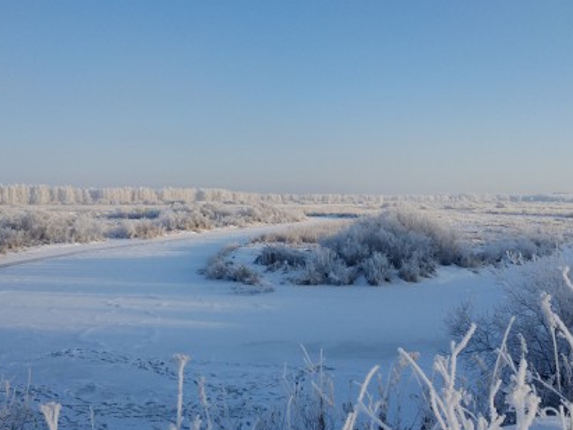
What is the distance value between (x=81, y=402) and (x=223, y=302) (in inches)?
203

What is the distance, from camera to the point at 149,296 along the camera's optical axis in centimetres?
1064

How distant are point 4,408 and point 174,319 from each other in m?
5.64

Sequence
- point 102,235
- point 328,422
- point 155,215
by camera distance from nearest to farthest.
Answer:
point 328,422
point 102,235
point 155,215

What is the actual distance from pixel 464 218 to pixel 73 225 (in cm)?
2701

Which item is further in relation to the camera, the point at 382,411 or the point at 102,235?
the point at 102,235

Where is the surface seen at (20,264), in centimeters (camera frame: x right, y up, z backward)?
(-790, -147, -1514)

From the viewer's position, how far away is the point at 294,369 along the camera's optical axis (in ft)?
20.5

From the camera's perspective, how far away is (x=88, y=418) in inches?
191

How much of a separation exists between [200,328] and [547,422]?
627 cm

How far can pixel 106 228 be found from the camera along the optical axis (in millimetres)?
26658

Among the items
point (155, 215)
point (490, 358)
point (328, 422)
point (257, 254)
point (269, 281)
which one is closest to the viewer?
point (328, 422)

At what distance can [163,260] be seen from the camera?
52.8ft

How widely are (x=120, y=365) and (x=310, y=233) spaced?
1430 cm

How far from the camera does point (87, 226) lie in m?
24.6

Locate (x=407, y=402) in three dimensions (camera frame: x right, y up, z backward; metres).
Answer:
(1.16, -1.80, -5.02)

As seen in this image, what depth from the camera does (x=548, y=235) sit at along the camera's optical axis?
2163cm

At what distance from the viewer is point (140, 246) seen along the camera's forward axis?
20369 millimetres

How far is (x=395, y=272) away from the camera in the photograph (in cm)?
1287

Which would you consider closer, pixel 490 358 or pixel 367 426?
pixel 367 426

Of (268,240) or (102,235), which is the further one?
(102,235)

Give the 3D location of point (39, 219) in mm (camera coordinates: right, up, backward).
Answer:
(-11258, -232, -23252)

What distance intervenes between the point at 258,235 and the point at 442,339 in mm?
15031
